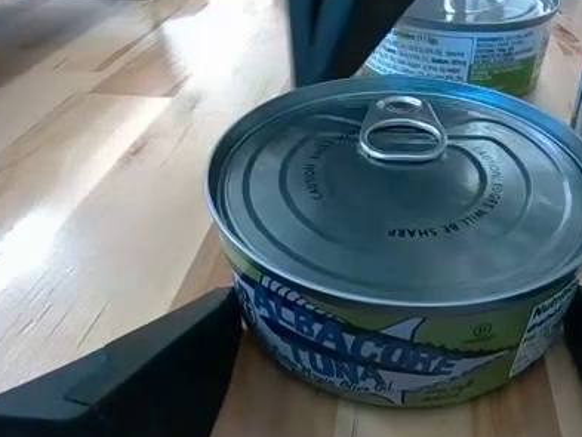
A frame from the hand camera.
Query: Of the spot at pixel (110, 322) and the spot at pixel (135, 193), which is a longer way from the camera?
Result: spot at pixel (135, 193)
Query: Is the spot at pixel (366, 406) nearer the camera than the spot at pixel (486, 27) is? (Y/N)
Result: Y
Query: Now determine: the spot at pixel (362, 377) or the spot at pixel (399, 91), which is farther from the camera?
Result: spot at pixel (399, 91)
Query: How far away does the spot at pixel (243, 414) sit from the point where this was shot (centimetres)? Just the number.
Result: 9.9
